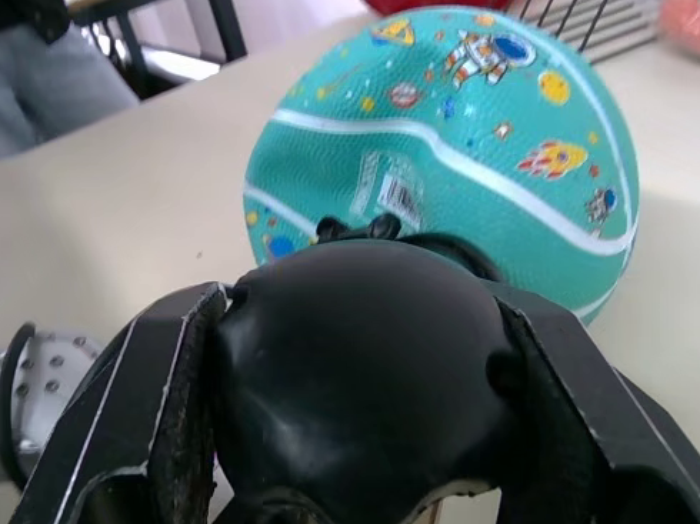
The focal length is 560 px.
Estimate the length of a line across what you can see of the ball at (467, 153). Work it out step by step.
True size ~ 13.9 cm
Edge pixels: (272, 118), (637, 184)
Size in pixels = sqrt((637 - 272)**2 + (184 - 118)**2) = 371 px
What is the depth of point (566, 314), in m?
0.075
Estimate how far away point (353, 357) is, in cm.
6.7
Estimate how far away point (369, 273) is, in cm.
7.5
